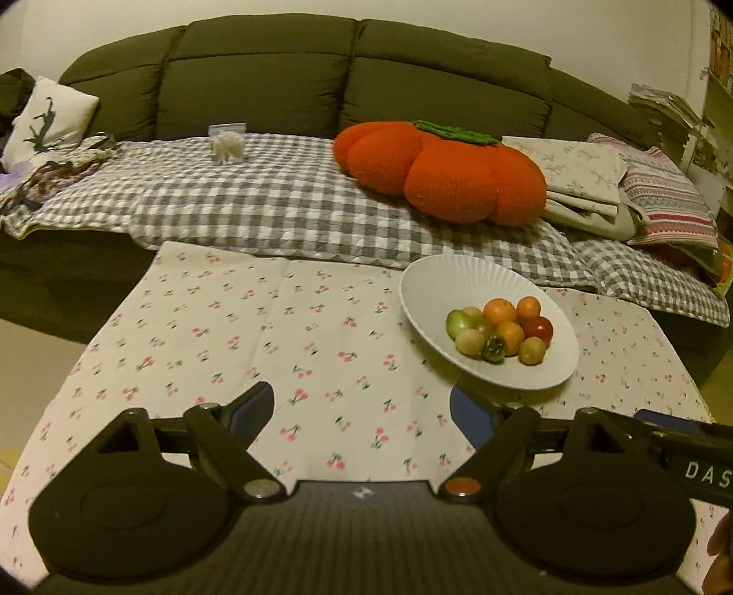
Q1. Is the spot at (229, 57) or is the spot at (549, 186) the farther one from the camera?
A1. spot at (229, 57)

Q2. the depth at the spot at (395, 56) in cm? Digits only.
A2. 74.4

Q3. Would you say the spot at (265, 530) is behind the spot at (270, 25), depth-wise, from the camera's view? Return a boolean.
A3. False

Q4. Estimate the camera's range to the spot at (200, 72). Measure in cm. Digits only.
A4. 72.9

